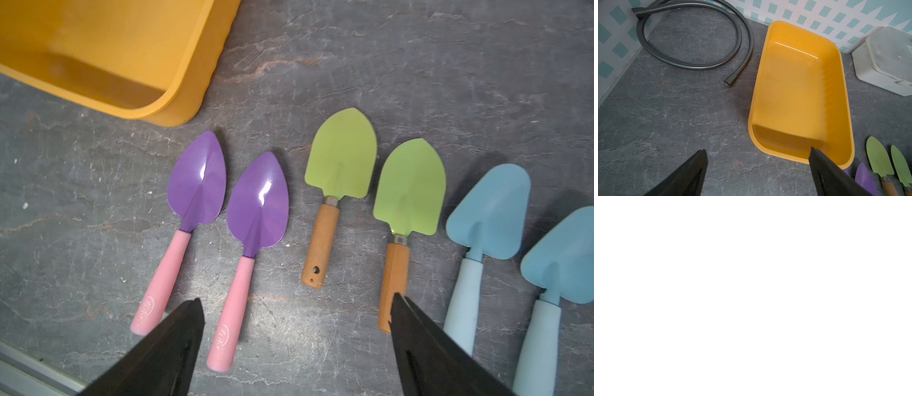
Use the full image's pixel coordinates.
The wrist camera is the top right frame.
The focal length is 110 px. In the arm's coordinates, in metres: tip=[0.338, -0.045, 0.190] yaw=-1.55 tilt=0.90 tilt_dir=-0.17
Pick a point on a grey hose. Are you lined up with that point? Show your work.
Grey hose: at (696, 67)
Going straight down, the gripper lands at: (739, 150)
Offset right in the picture ≈ -0.120 m
Offset up in the picture ≈ 0.185 m
Picture right, in the arm's axes = (cos(yaw), sin(yaw)) = (cos(-1.55), sin(-1.55)) = (0.021, -1.000)
Picture up, in the arm's axes = (-sin(yaw), cos(yaw)) = (1.000, 0.021)
Move = offset right × picture right + offset up × picture up = -0.120 × (0.021, -1.000) + 0.185 × (1.000, 0.021) = (0.182, 0.124) m
Target = tip + move = (0.338, -0.045) + (0.182, 0.124) = (0.520, 0.079) m
Length of the move = √(0.182² + 0.124²) = 0.220 m
Lined up (within 0.02 m)? 0.220 ≥ 0.02, so no
